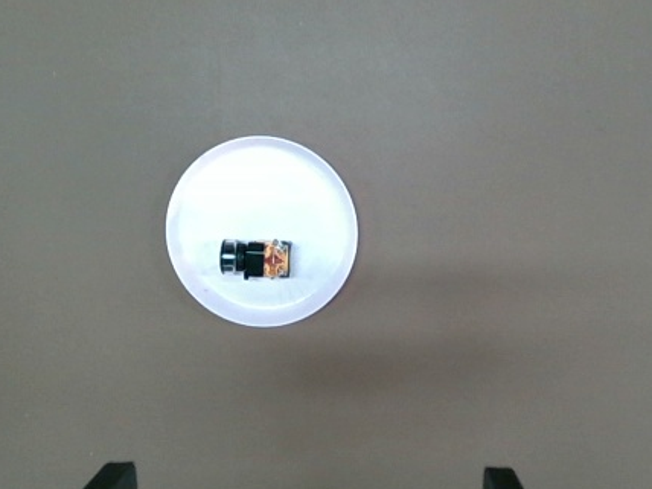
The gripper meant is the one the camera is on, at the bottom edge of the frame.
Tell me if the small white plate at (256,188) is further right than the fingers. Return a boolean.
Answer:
False
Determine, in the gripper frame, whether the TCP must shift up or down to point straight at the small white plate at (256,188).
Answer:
Up
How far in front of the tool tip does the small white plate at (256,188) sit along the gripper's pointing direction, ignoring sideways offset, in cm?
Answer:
Around 42.7 cm
